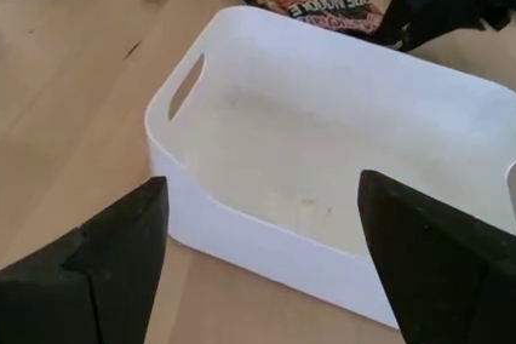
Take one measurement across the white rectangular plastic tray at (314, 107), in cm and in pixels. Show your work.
Actual span ≈ 15.3 cm
Edge pixels: (329, 302), (408, 56)
Apparent span = √((408 − 329)² + (302 − 56)²) = 258 px
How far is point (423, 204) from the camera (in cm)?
8.3
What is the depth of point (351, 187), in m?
0.264
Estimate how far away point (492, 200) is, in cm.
23.8
